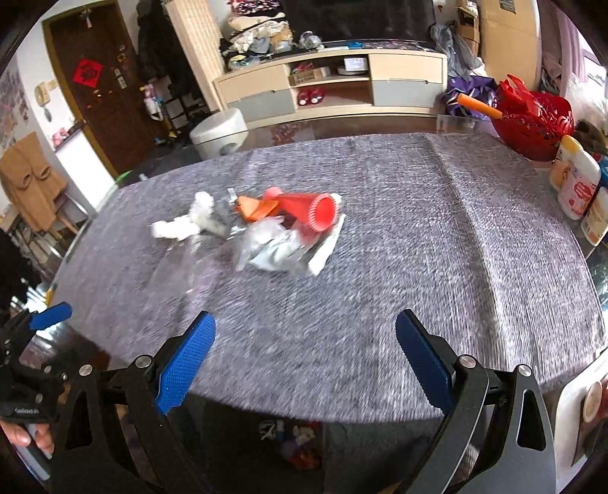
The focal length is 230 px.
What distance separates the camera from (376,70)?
1021mm

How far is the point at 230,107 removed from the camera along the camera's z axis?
52.72 inches

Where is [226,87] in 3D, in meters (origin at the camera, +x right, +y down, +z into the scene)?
(-0.513, -1.078, 1.222)

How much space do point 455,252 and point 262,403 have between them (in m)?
0.225

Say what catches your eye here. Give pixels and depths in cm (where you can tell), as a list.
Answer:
- silver foil pouch (281, 250): 22.1 cm
- dark bin (292, 436): 39.2 cm
- red basket (532, 113)
- red paper cup (317, 211): 21.9 cm

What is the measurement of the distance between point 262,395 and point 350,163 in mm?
310

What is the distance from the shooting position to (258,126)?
1.447 metres

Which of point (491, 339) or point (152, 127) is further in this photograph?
point (152, 127)

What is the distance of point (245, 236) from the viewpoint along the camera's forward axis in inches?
9.09

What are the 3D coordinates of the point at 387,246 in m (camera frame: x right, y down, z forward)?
(0.084, -0.004, 0.223)

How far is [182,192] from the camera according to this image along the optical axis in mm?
382

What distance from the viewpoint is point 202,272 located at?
0.826 feet

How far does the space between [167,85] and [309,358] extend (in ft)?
7.792

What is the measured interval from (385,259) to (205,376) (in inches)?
7.89

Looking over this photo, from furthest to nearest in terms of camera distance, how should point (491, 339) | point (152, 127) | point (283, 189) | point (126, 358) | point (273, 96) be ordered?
point (152, 127) → point (273, 96) → point (283, 189) → point (126, 358) → point (491, 339)

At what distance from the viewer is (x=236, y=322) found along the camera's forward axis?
0.674 feet

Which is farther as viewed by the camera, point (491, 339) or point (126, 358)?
point (126, 358)

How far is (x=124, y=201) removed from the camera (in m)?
0.454
